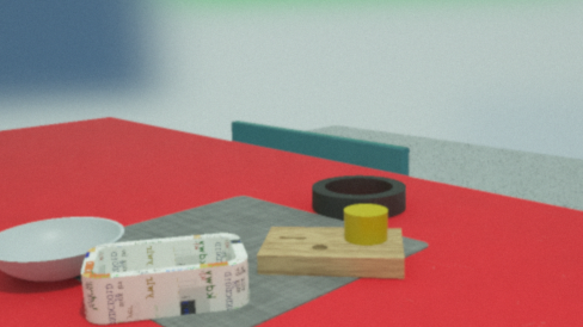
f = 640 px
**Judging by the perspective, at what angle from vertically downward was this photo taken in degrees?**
78°

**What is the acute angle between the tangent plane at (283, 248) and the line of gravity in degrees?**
90°

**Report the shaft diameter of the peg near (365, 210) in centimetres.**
3.8 cm

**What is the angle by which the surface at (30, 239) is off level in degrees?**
51°

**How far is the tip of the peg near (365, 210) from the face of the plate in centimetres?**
2.6 cm

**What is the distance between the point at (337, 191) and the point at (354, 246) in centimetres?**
21.1 cm

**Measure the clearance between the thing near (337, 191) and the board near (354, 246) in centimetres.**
7.7 cm

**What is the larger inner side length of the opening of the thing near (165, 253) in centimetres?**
10.4 cm

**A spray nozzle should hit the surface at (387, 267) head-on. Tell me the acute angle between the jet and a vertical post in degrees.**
90°

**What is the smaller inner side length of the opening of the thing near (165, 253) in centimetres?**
5.9 cm

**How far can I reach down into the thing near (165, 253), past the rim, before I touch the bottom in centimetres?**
2.6 cm

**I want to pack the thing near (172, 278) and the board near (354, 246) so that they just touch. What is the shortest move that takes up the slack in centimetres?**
1.4 cm

